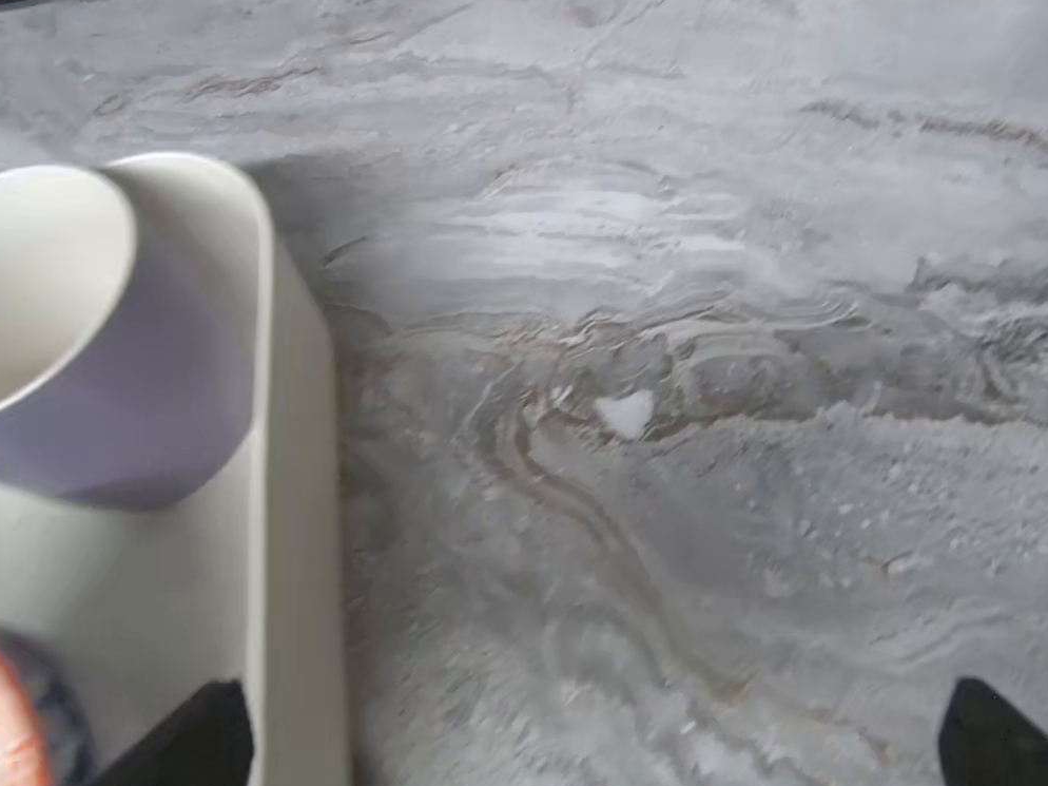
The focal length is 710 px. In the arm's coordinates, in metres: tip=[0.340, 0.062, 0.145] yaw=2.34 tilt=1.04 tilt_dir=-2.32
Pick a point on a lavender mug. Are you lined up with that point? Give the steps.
Lavender mug: pixel (97, 333)
Spot straight below the gripper: (630, 767)
Offset right in the image ≈ -0.141 m
Offset up in the image ≈ 0.096 m
Image right, in the arm's axes = (cos(yaw), sin(yaw)) = (cos(2.34), sin(2.34)) = (-0.696, 0.718)
Image up, in the arm's axes = (-sin(yaw), cos(yaw)) = (-0.718, -0.696)
Move = offset right * image right + offset up * image up = -0.141 * (-0.696, 0.718) + 0.096 * (-0.718, -0.696) = (0.029, -0.168) m
Target = tip + move = (0.340, 0.062) + (0.029, -0.168) = (0.369, -0.106) m
Distance to move = sqrt(0.029^2 + (-0.168)^2) = 0.170 m
Lined up (within 0.02 m)? 0.170 >= 0.02, so no
